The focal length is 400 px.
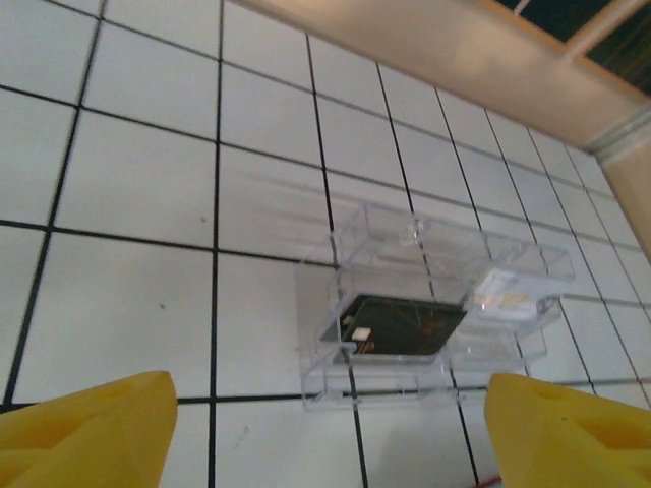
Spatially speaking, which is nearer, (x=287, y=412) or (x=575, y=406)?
(x=575, y=406)

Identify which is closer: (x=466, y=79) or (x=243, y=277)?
(x=243, y=277)

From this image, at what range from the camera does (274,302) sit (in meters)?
0.287

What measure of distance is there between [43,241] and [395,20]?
465mm

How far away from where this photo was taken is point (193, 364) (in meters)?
0.242

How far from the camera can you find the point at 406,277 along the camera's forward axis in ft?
1.187

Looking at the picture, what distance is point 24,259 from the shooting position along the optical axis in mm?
224

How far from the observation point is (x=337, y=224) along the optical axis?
0.351 meters

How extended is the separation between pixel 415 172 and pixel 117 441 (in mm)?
413

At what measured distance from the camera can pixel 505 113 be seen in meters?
0.665

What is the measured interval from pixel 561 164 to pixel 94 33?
66.3 cm

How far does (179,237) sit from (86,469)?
22.6 centimetres

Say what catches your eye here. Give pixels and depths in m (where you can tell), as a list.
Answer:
- dark credit card (402, 325): 0.258 m
- clear plastic tray (336, 381)

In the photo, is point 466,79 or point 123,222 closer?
point 123,222

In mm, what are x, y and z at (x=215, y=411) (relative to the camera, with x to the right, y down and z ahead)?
(-64, 97, 236)

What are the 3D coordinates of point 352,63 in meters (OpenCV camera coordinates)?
(0.035, -0.220, 0.482)

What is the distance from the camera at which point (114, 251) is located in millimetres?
250

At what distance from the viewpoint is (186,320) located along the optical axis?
252 mm
